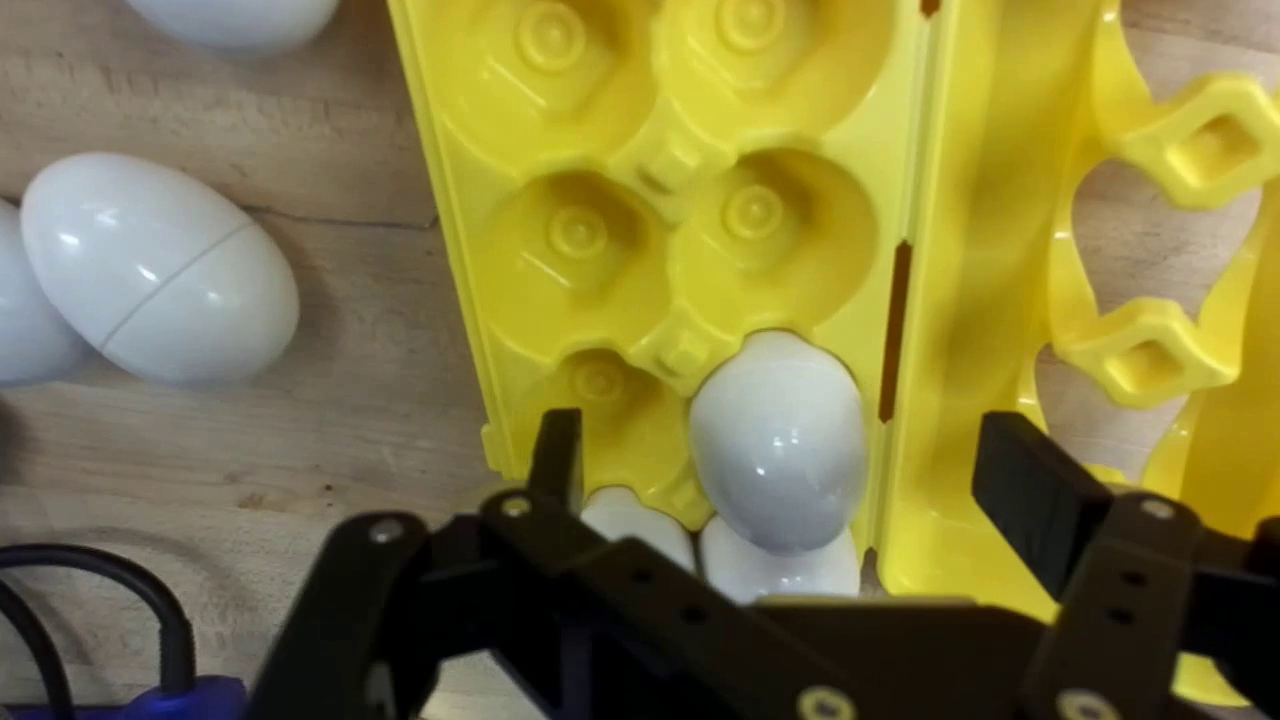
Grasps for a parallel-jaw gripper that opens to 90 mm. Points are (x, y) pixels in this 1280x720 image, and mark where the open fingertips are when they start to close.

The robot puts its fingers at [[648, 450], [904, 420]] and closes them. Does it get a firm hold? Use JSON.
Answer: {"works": true}

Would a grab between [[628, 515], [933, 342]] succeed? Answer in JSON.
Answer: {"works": true}

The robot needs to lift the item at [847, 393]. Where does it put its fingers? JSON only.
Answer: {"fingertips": [[656, 479], [896, 383]]}

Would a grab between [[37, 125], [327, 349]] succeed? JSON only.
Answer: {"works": true}

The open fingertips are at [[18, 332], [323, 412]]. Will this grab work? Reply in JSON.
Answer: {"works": false, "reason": "slips"}

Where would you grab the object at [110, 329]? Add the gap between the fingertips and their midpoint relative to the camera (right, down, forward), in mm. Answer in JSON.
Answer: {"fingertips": [[52, 122], [309, 358]], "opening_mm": 76, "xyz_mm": [-112, -28, 182]}

